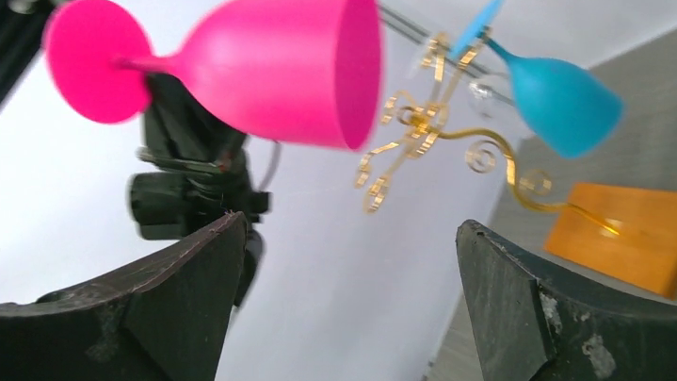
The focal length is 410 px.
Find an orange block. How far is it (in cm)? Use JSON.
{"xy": [664, 220], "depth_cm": 46.8}
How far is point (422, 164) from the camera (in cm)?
92.5
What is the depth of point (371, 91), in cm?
20.1
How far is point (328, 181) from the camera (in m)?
0.864
